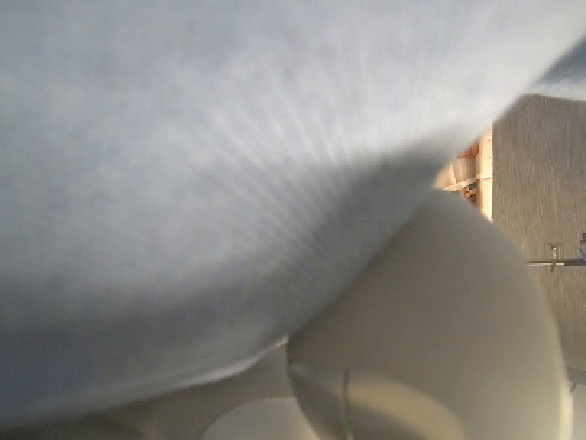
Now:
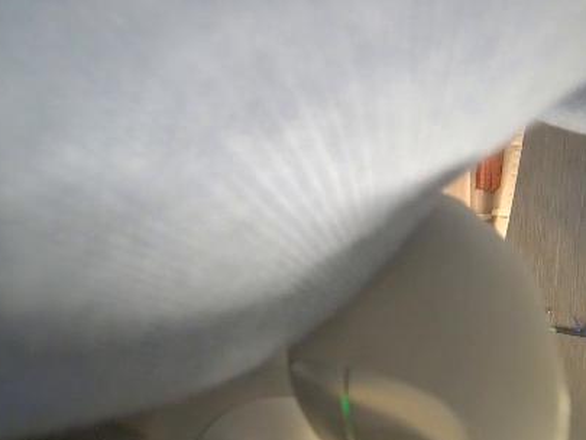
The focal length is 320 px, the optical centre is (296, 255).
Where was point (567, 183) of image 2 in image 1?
[551, 122]
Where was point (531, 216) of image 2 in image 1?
[523, 161]
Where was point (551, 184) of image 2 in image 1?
[537, 126]
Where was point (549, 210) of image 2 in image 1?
[538, 152]
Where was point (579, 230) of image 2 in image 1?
[570, 165]
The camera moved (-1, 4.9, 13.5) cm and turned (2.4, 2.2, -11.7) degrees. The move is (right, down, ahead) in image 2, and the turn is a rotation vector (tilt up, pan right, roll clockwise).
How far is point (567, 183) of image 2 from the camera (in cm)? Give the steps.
Same point in image 1: (551, 122)
Lens distortion: small, but non-square pixels can throw off triangulation
Depth ≈ 177.8 cm
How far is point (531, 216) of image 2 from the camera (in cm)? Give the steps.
Same point in image 1: (523, 161)
Lens distortion: small, but non-square pixels can throw off triangulation
Depth ≈ 193.3 cm
